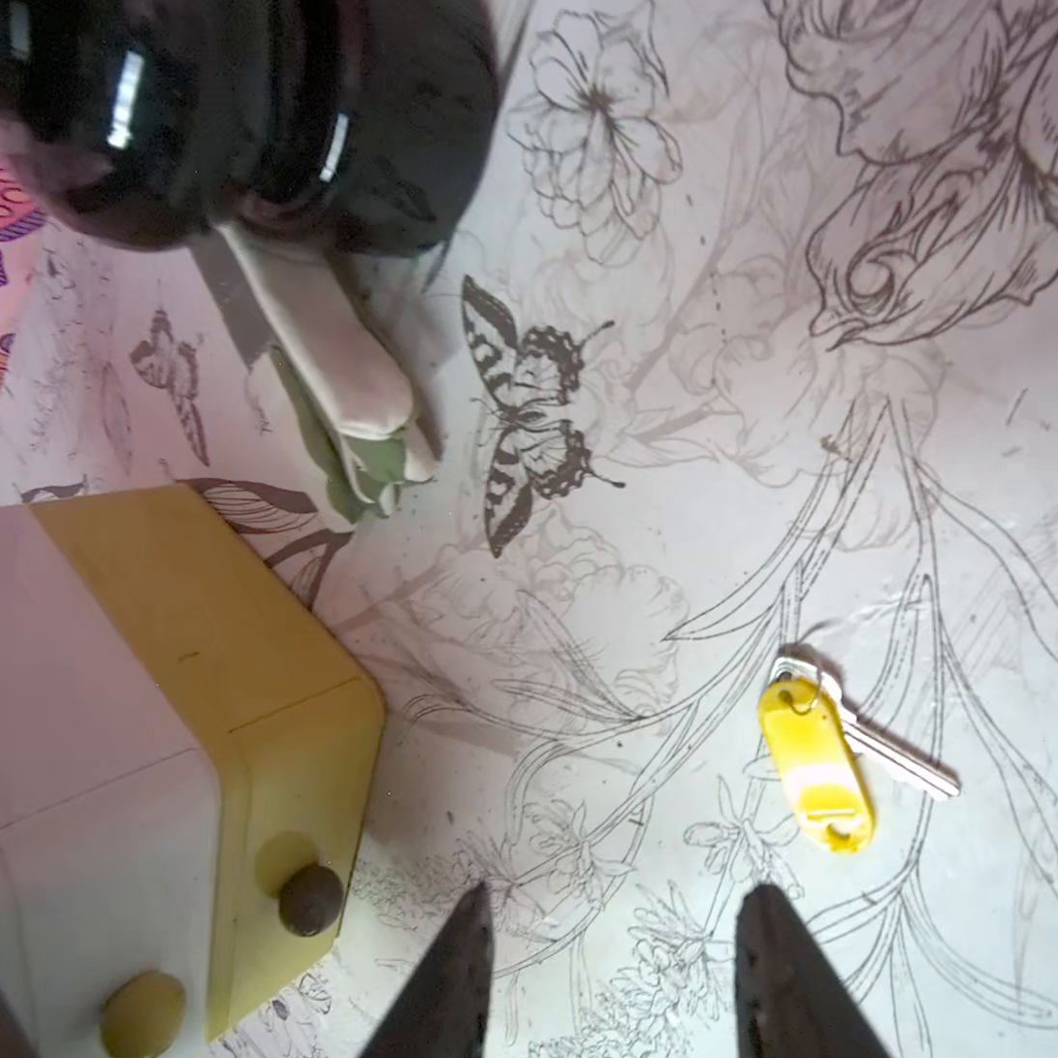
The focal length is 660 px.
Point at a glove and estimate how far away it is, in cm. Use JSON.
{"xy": [329, 327], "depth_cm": 20.8}
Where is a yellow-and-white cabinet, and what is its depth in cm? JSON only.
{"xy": [138, 688], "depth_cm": 26.2}
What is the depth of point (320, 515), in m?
0.310
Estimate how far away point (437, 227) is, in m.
0.219
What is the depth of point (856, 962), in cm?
19.1
